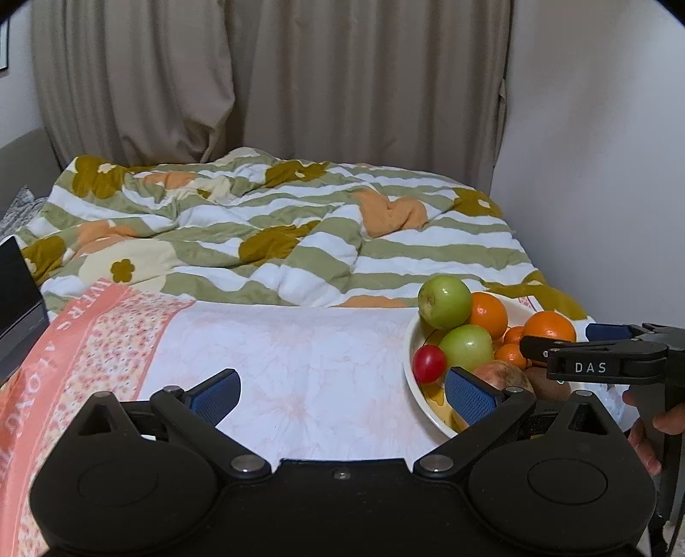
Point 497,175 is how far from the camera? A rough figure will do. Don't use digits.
One hundred seventeen centimetres.
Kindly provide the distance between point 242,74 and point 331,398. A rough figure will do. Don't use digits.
One hundred twenty-seven centimetres.
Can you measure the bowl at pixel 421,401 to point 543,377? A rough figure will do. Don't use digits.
Twelve centimetres.
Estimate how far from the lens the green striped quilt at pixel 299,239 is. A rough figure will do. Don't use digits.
Seventy-four centimetres.
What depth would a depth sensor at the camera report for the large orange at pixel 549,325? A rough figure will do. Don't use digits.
Twenty-five centimetres.
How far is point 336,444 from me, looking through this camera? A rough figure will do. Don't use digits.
Twenty-five centimetres.
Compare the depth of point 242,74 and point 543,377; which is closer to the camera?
Point 543,377.
